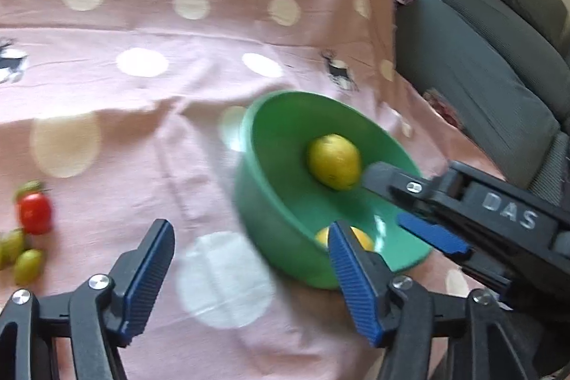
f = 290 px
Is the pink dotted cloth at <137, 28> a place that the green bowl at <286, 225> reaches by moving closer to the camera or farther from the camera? farther
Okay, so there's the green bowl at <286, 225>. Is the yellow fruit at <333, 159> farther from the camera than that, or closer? farther
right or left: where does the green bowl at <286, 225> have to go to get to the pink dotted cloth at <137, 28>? left
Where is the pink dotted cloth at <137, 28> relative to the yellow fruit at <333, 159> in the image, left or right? left
